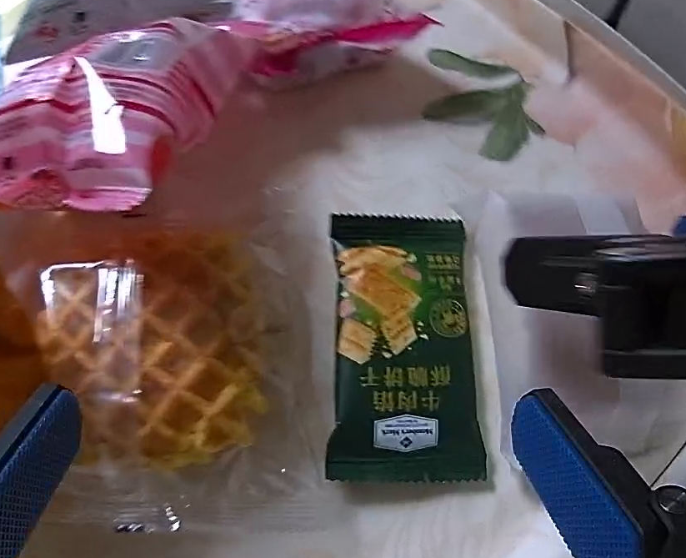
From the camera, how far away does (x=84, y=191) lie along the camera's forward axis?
0.471ft

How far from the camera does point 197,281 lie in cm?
16.0

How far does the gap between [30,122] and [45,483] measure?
4.79 inches

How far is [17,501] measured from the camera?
0.246 feet

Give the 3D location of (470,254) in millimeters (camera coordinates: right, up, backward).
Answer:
(48, 9, -190)

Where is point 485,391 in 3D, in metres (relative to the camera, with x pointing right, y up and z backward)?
(0.048, -0.038, -0.166)

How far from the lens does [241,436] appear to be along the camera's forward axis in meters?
0.15

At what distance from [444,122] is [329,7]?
7.5cm

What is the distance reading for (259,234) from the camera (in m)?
0.19

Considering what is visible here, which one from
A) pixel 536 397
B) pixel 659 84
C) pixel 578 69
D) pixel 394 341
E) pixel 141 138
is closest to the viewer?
pixel 536 397

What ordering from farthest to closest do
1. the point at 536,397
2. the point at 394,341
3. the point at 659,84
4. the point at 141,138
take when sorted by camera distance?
the point at 659,84
the point at 394,341
the point at 141,138
the point at 536,397

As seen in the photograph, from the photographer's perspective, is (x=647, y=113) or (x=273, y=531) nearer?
(x=273, y=531)

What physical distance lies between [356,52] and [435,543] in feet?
0.66

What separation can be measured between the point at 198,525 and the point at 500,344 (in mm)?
115

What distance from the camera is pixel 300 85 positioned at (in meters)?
0.23

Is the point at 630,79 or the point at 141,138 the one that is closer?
the point at 141,138

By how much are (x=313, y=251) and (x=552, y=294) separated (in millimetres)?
98

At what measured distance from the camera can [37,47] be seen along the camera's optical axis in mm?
195

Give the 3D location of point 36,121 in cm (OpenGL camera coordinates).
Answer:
(-10.3, 5.2, -14.5)

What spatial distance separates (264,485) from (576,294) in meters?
0.11

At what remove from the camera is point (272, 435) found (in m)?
0.16

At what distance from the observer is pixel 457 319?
0.17m

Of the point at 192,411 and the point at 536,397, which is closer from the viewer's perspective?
the point at 536,397
